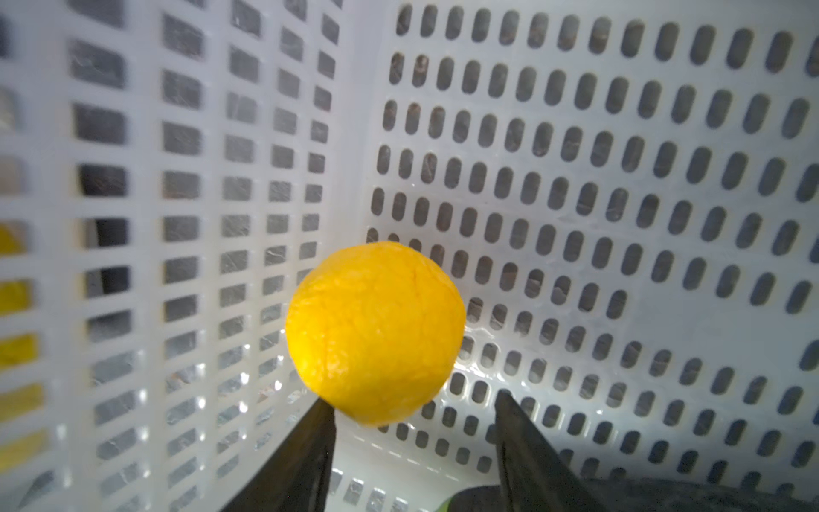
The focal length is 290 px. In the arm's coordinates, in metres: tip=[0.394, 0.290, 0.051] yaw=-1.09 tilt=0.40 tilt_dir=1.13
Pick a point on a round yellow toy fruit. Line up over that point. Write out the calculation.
Round yellow toy fruit: pixel (376, 315)
Spot straight below the gripper: (410, 410)
Gap right in the picture: about -0.007 m
Gap up in the picture: about 0.034 m
Picture right, in the arm's axes = (cos(yaw), sin(yaw)) = (cos(-1.09), sin(-1.09)) = (0.462, -0.887)
Picture up, in the arm's axes = (-sin(yaw), cos(yaw)) = (0.887, 0.462)
Move = gap right * picture right + gap up * picture up = -0.007 * (0.462, -0.887) + 0.034 * (0.887, 0.462) = (0.027, 0.022) m
Target = tip + move = (0.394, 0.290) + (0.027, 0.022) = (0.421, 0.312) m
Length of the move = sqrt(0.027^2 + 0.022^2) = 0.035 m
Lined up to begin with (within 0.02 m)? 0.035 >= 0.02, so no
